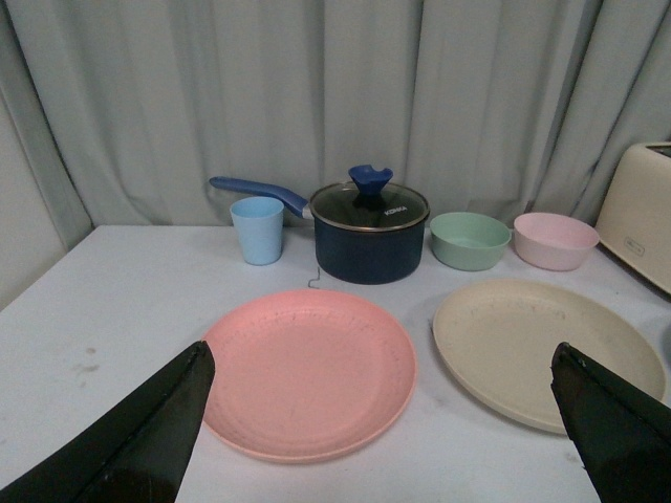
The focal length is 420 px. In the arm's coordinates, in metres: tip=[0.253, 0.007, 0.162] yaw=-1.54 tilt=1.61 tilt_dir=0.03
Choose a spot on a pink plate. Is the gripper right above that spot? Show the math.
Pink plate: at (316, 376)
Spot straight below the gripper: below the image
Gap right in the image ≈ -0.021 m
Gap up in the image ≈ 0.247 m
Image right, in the arm's axes = (cos(yaw), sin(yaw)) = (cos(-1.54), sin(-1.54)) = (0.031, -1.000)
Image up, in the arm's axes = (-sin(yaw), cos(yaw)) = (1.000, 0.031)
Move = gap right × image right + gap up × image up = -0.021 × (0.031, -1.000) + 0.247 × (1.000, 0.031) = (0.246, 0.029) m
Goal = tip + move = (0.253, 0.007) + (0.246, 0.029) = (0.499, 0.036) m
Length of the move = √(0.246² + 0.029²) = 0.248 m
Lined up (within 0.02 m)? 0.248 ≥ 0.02, so no
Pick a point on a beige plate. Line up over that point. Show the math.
Beige plate: at (499, 329)
Spot straight below the gripper: below the image
Gap right in the image ≈ 0.192 m
Gap up in the image ≈ 0.316 m
Image right, in the arm's axes = (cos(yaw), sin(yaw)) = (cos(-1.54), sin(-1.54)) = (0.031, -1.000)
Image up, in the arm's axes = (-sin(yaw), cos(yaw)) = (1.000, 0.031)
Move = gap right × image right + gap up × image up = 0.192 × (0.031, -1.000) + 0.316 × (1.000, 0.031) = (0.322, -0.182) m
Goal = tip + move = (0.253, 0.007) + (0.322, -0.182) = (0.575, -0.175) m
Length of the move = √(0.322² + (-0.182)²) = 0.370 m
Lined up before moving (within 0.02 m)? 0.370 ≥ 0.02, so no
